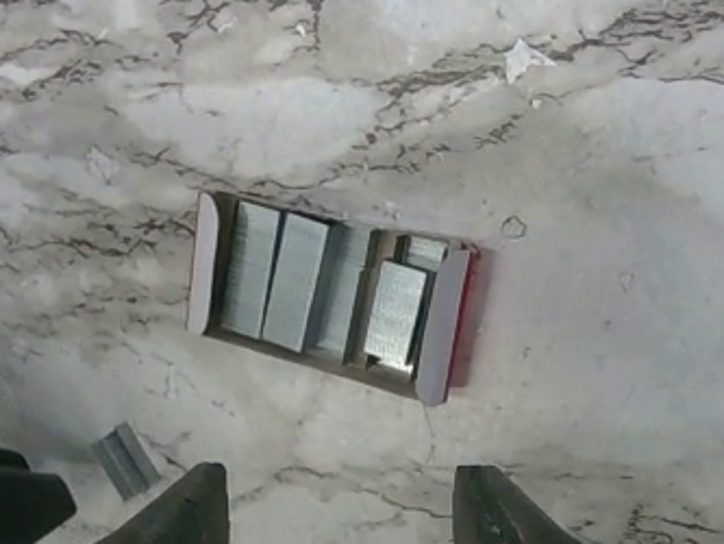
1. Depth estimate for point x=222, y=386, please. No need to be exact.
Looks like 0.24 m.
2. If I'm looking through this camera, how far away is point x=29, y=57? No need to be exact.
It's roughly 0.26 m from the lens.
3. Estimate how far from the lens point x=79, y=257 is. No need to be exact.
It's about 0.26 m away.
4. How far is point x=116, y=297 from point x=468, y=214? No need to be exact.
Estimated: 0.11 m.
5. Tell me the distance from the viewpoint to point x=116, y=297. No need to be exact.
Somewhere near 0.25 m.
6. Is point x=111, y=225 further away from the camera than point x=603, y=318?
yes
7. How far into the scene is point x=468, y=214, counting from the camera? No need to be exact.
About 0.21 m from the camera.
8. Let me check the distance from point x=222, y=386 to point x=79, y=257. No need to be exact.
I get 0.06 m.
